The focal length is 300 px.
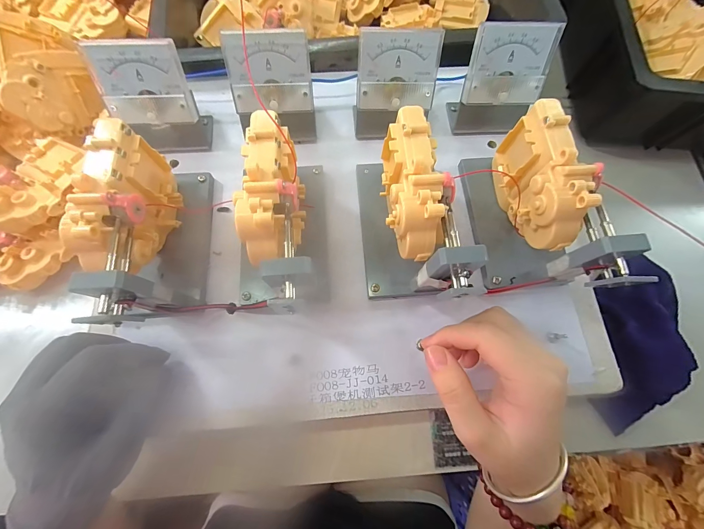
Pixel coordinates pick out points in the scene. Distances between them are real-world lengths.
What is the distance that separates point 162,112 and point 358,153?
0.543 feet

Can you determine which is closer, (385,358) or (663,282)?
(385,358)

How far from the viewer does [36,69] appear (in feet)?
0.939

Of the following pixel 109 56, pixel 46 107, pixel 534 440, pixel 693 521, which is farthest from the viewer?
pixel 693 521

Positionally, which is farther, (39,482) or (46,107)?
(46,107)

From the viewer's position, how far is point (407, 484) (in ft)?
1.297

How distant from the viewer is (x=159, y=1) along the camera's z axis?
0.299 meters

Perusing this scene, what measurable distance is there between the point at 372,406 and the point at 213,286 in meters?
0.155

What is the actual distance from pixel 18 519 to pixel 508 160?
40.7cm

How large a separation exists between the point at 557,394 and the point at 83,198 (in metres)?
0.282

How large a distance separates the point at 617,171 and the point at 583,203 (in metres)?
0.295

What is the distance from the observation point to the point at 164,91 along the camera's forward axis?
238 millimetres

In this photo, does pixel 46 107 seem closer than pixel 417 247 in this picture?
No

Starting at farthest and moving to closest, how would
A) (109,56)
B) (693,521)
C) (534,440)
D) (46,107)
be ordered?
(693,521) → (46,107) → (109,56) → (534,440)

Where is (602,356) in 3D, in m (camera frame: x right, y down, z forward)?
(0.195, 0.071, 0.235)

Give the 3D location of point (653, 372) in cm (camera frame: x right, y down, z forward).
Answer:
(27.6, 9.9, 27.7)

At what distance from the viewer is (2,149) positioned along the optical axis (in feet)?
1.034

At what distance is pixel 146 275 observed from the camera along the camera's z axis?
230 millimetres

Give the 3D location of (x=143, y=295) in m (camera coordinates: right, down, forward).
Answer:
(-0.130, 0.019, 0.189)

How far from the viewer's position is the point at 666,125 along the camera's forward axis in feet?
1.100

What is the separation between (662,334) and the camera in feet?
0.907

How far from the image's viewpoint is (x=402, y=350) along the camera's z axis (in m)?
0.233

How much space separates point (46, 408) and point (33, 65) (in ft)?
1.035
